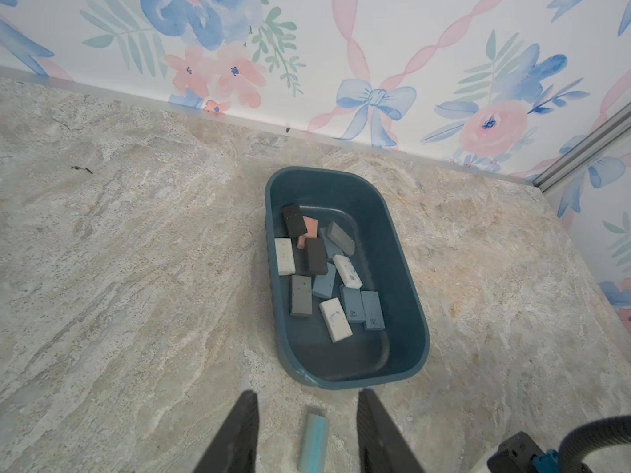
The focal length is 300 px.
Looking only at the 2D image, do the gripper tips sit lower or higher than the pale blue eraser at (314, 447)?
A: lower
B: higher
B

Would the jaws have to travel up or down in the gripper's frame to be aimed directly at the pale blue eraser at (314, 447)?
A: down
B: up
A

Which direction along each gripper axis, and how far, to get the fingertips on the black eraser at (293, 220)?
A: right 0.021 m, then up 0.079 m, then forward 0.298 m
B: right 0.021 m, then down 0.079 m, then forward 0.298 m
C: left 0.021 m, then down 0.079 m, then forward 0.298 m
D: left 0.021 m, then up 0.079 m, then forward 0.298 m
C

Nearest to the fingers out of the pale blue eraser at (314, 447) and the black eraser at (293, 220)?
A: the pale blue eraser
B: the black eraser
A

